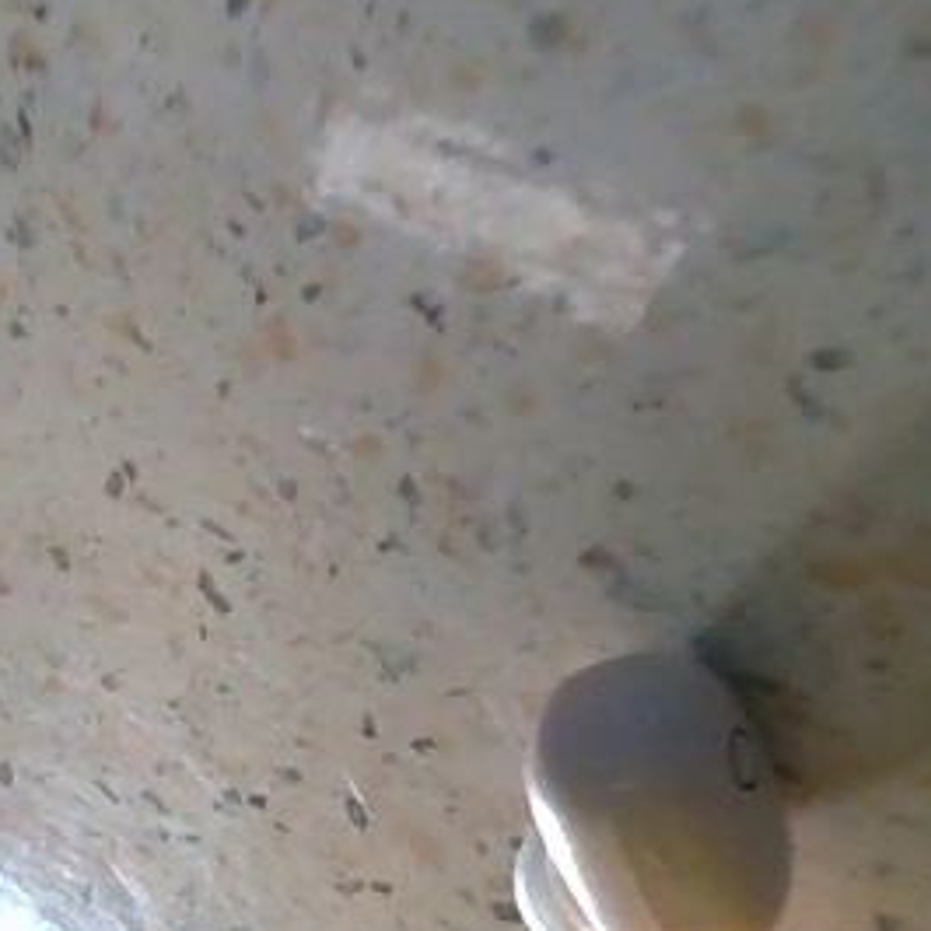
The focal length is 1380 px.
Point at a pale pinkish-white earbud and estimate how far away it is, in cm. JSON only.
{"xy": [652, 848], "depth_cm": 8.5}
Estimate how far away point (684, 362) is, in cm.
8.1
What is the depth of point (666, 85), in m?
0.073
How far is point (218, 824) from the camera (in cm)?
12.7
